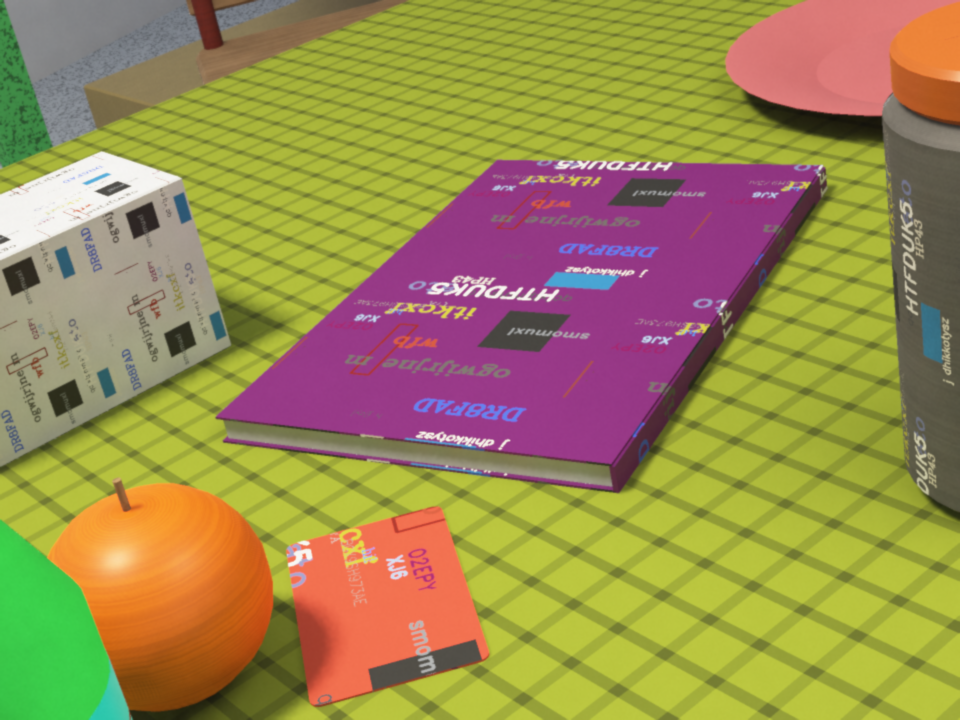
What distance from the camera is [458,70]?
94.3 centimetres

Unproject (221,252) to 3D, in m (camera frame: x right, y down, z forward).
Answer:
(-0.126, -0.053, 0.762)

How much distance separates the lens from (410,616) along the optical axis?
47.8 centimetres

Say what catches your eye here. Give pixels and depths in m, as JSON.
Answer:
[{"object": "card", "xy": [382, 606], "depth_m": 0.485}]

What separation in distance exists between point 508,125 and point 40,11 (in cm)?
336.1

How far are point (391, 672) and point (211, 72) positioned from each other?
171.5 centimetres

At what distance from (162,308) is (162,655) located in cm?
23.9

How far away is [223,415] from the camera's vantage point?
59.1 cm

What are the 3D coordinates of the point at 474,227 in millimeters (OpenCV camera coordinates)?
(-2, -60, 702)

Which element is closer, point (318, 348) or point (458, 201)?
point (318, 348)

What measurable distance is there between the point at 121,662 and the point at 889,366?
287 mm

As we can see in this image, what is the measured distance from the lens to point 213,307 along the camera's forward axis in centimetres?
65.7

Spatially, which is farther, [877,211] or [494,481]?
[877,211]

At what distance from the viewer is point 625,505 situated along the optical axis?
51.0 cm

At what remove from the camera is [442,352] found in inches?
23.72

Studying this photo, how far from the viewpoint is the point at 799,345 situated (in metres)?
0.580

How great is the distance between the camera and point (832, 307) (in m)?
0.601

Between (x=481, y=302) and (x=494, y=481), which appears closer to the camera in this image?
(x=494, y=481)
